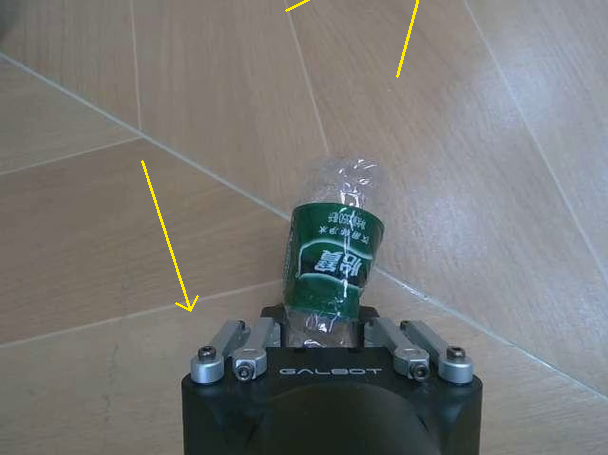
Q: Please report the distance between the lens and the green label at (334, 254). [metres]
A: 0.169m.
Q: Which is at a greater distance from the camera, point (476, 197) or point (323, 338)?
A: Point (476, 197).
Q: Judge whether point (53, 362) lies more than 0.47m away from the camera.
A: Nope.
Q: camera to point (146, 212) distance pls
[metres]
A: 0.277m.
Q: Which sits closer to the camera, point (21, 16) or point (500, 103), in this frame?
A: Point (500, 103).
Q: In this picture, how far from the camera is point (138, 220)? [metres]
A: 0.276m.
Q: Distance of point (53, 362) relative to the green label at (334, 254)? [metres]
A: 0.212m.
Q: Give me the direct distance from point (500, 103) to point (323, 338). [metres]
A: 0.222m.
